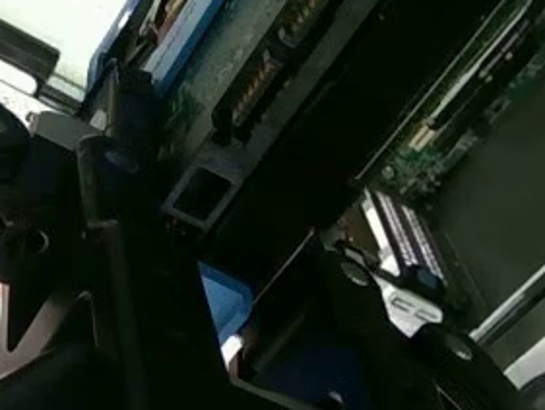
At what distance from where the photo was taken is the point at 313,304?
4.68 inches

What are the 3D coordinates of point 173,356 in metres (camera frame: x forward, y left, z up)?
(0.079, 0.010, -0.016)

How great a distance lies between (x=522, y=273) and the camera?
0.416 meters

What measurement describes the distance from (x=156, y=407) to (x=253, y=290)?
0.058m

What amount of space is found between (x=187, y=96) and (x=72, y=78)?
0.217 meters

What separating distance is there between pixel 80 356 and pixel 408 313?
338 mm

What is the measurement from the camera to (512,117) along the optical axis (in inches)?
20.32

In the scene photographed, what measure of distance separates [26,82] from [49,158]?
222 millimetres

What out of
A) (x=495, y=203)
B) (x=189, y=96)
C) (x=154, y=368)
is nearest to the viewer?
(x=154, y=368)

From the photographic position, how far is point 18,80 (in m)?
0.317

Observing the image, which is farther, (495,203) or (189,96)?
(495,203)

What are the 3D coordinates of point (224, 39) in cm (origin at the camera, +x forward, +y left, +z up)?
(12.9, 0.8, 2.8)

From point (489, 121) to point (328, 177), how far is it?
43.4 cm

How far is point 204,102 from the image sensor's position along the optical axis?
122 millimetres

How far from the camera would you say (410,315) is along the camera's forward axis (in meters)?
0.405

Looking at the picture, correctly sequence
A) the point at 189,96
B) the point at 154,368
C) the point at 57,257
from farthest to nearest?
the point at 189,96
the point at 57,257
the point at 154,368

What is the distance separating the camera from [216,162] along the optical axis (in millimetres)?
116

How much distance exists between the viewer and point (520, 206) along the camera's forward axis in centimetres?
45.1

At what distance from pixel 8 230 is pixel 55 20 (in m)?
0.233

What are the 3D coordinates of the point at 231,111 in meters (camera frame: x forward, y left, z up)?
(0.116, 0.006, 0.014)

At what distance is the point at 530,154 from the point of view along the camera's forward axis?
47.5 cm

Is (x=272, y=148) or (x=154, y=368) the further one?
(x=272, y=148)
